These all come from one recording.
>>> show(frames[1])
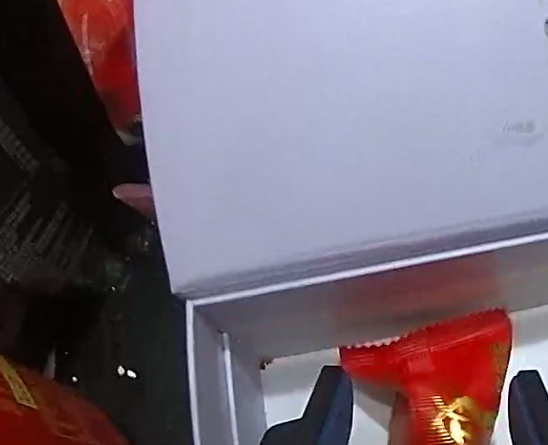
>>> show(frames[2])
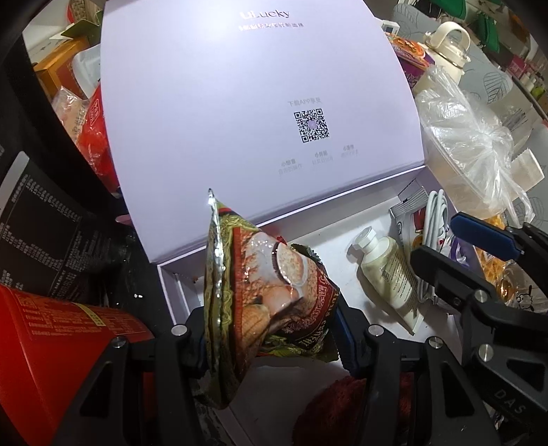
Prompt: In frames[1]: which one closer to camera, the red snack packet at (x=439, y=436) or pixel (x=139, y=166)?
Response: The red snack packet at (x=439, y=436)

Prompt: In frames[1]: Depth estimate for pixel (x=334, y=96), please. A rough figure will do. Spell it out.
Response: Twelve centimetres

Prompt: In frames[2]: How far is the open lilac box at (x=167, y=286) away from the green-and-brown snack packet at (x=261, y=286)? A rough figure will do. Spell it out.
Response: Seven centimetres

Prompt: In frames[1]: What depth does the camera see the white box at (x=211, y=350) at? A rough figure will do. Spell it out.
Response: Thirteen centimetres

